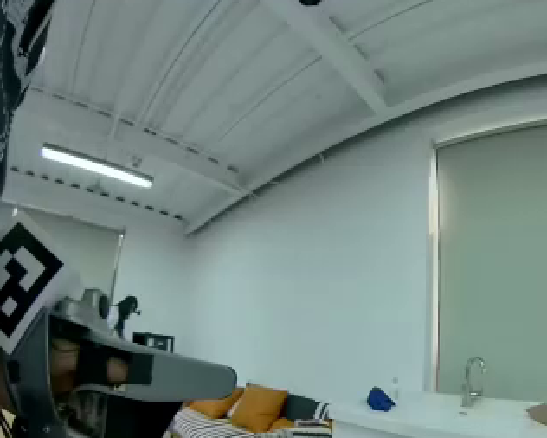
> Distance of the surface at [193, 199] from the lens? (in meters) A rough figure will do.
roughly 4.2 m
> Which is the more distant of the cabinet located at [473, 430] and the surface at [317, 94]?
the surface at [317, 94]
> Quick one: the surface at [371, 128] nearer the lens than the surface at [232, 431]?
no
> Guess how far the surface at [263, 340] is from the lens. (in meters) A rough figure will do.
roughly 2.3 m
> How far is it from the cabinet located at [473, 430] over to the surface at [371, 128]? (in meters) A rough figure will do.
roughly 2.3 m
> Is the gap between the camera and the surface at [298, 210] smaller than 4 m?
yes
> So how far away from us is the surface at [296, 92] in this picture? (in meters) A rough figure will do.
roughly 2.2 m
